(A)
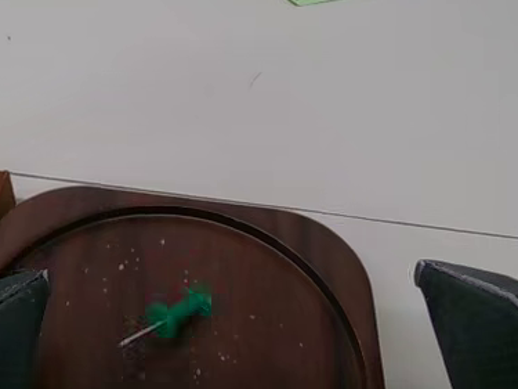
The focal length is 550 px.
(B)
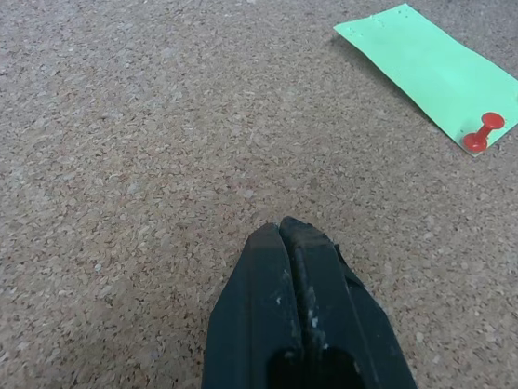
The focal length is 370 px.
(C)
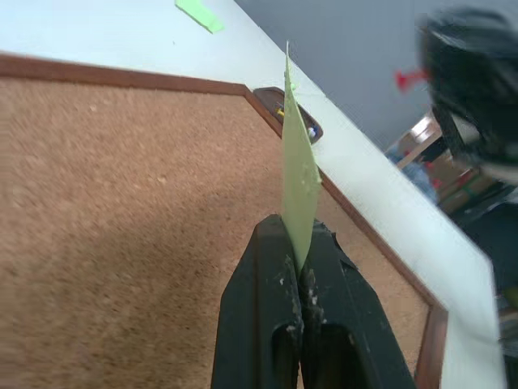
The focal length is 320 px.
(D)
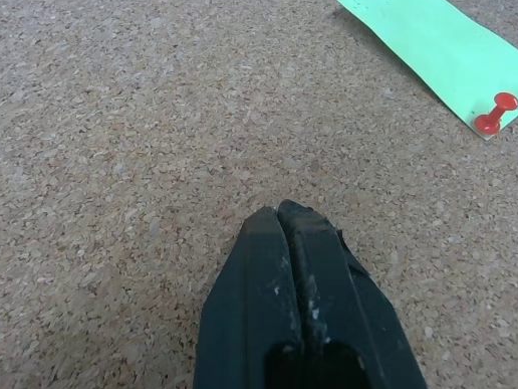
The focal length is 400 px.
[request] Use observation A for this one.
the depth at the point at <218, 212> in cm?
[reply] 14.2 centimeters
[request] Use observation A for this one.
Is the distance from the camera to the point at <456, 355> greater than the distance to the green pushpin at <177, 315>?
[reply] no
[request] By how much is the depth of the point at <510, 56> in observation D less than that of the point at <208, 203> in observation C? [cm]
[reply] 3.5 centimeters
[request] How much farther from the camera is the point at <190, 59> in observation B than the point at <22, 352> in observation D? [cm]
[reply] 6.3 centimeters
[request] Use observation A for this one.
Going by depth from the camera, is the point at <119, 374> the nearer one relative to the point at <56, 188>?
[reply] yes
